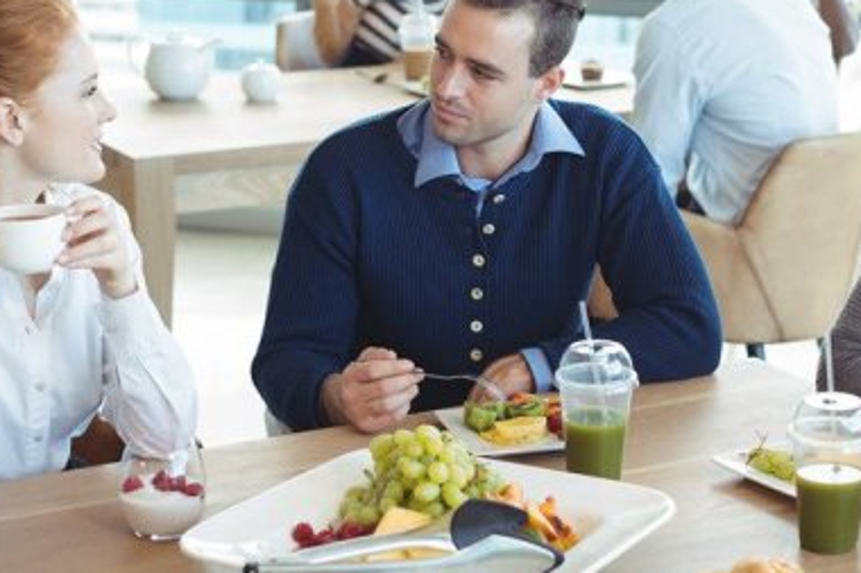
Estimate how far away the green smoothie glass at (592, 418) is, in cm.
219.5
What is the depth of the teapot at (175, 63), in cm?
459.4
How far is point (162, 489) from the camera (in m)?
2.051
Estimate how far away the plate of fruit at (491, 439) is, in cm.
232.4
